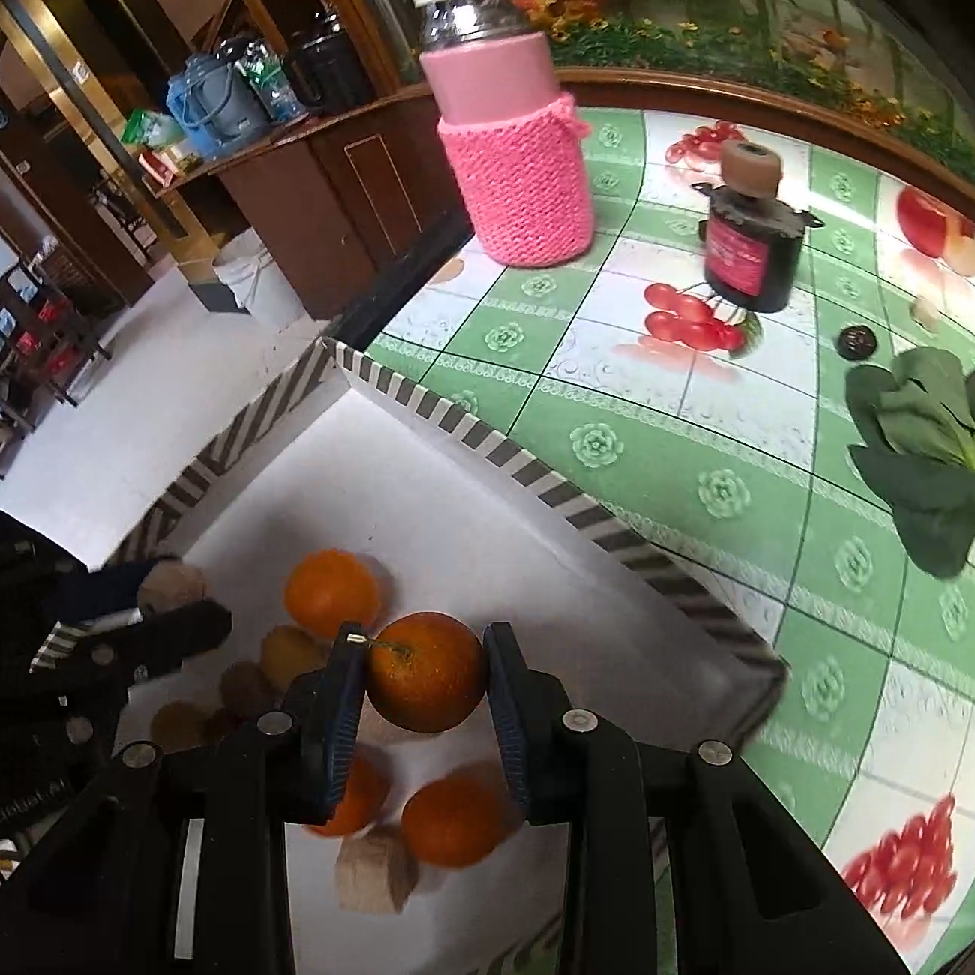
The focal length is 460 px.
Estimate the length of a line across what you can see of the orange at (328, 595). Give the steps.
Real size ≈ 3.4 cm
Edges: (287, 609), (376, 579)
Apparent size = sqrt((376 - 287)^2 + (609 - 579)^2) = 94 px
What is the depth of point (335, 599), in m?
0.15
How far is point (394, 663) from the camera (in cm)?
10.5
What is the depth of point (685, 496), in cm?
16.1
